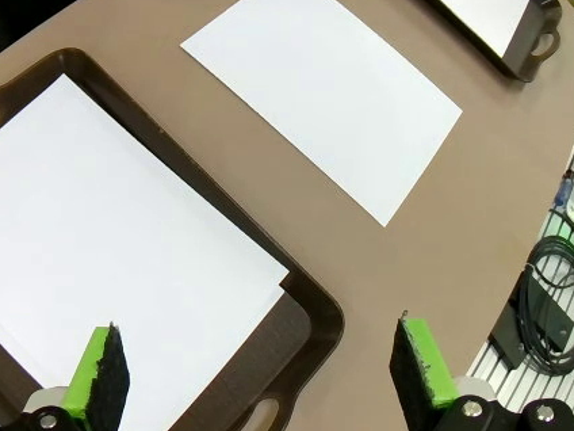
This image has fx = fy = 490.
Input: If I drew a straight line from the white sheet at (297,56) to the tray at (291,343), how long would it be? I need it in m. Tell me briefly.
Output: 0.318m
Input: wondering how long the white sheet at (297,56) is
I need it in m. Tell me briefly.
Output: I make the white sheet at (297,56) about 0.294m.
